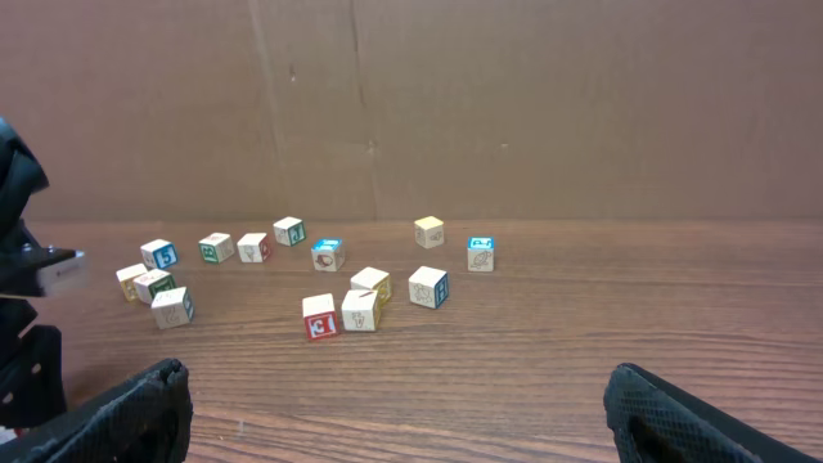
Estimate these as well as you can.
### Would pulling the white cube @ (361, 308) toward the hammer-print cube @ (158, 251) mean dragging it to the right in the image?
No

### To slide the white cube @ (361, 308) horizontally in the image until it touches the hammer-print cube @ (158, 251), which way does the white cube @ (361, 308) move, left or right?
Left

